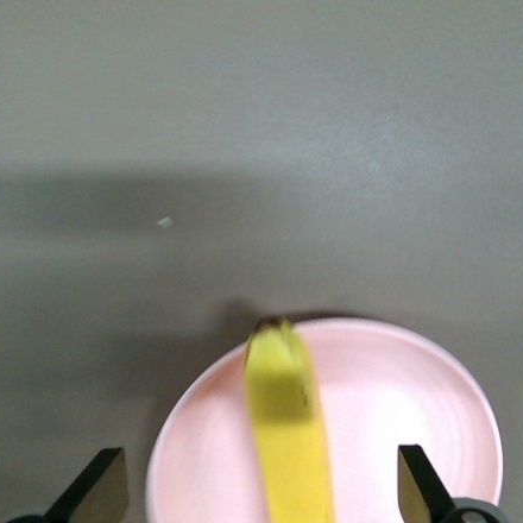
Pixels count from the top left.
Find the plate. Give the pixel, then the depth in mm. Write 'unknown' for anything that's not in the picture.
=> 409,405, 261mm
